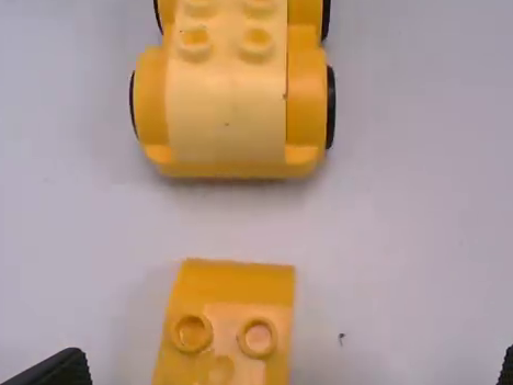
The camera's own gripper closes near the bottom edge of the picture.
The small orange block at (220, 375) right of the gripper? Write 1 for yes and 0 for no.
0

